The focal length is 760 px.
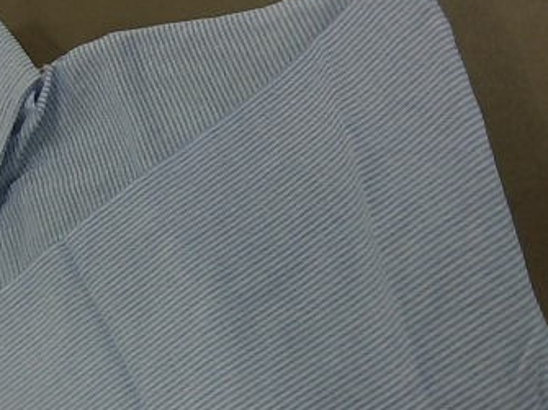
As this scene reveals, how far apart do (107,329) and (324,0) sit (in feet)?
0.567

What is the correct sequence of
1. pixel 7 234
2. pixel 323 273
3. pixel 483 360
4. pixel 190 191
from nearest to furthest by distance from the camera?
1. pixel 483 360
2. pixel 323 273
3. pixel 190 191
4. pixel 7 234

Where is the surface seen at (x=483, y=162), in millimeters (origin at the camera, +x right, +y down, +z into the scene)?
(78, -16, 292)

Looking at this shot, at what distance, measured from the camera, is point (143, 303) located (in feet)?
1.083

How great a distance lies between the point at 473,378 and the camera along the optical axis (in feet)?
0.928

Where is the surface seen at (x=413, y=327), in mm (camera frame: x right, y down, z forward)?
(52, 46, 293)

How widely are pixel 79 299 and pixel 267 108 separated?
0.121 metres

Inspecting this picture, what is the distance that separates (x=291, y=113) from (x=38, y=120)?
0.123 meters

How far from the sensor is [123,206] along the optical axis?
0.340 meters

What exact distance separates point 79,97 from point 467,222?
0.610 feet

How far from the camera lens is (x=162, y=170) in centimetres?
33.7

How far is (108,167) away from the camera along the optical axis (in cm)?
35.0

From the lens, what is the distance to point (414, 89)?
0.995 feet

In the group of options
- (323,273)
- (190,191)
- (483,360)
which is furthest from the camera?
(190,191)

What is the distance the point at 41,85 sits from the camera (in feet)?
1.163

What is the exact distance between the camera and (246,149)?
32.7 cm

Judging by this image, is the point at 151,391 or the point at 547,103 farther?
the point at 151,391

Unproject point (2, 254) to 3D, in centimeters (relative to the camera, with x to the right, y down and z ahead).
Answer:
(-13.1, 2.4, 35.7)

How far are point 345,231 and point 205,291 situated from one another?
0.065 metres

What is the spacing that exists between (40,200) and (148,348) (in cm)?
9.1

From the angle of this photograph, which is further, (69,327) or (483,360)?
(69,327)

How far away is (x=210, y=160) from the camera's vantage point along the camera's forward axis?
33.1cm

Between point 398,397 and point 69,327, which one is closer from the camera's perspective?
point 398,397
